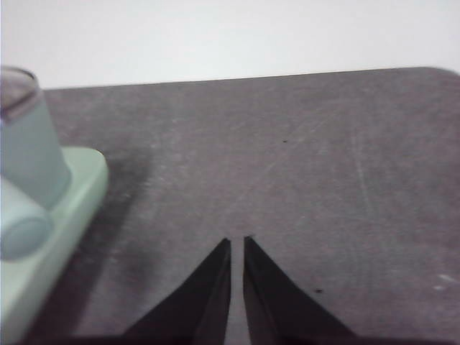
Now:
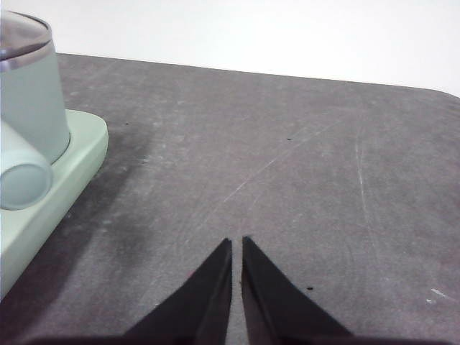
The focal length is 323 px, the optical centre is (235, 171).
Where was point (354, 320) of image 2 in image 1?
[365, 318]
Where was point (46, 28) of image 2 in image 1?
[32, 78]
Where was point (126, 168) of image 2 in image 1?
[128, 195]
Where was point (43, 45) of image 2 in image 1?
[30, 95]
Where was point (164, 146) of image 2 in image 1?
[163, 167]
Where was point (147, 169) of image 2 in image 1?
[149, 192]
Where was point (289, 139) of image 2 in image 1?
[285, 141]
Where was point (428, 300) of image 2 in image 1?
[437, 287]
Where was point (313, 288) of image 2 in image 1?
[321, 290]
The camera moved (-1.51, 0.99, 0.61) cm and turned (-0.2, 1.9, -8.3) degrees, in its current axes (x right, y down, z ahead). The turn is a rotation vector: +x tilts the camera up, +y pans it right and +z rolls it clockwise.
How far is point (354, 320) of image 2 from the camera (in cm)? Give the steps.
In image 1: (365, 318)
Lens distortion: small
With the camera's turn undone = (365, 318) rotated by (0.2, -1.9, 8.3) degrees = (330, 331)
Parallax in x = 330 − 354 = -24 px
Pixels from centre = 330 − 235 = 95 px
Depth = (focal length × move right − pixels from centre × move ahead) / parallax = (323 × (-1.51) − 95 × 0.61) / (-24) = (-487.73 − 57.95) / (-24) = -545.68 / (-24) = 22.7 cm
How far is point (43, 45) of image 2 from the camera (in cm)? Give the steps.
In image 1: (30, 95)
Lens distortion: small
With the camera's turn undone = (30, 95) rotated by (0.2, -1.9, 8.3) degrees = (28, 62)
Parallax in y = 62 − 45 = 17 px
Pixels from centre = 62 − 171 = -109 px
Depth = (focal length × move down − pixels from centre × move ahead) / parallax = (323 × 0.99 − (-109) × 0.61) / 17 = (319.77 − (-66.49)) / 17 = 386.26 / 17 = 22.7 cm
